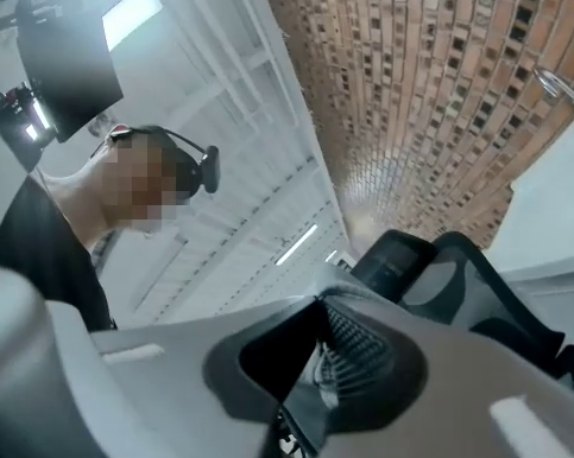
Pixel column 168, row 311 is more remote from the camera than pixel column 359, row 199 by sixty-four centimetres.
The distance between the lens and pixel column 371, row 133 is ninety-nine centimetres.
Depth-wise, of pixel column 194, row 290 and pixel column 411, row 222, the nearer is pixel column 411, row 222.
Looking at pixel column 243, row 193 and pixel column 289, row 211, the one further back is pixel column 289, row 211.
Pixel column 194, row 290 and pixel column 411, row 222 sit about three hundred three centimetres from each other.
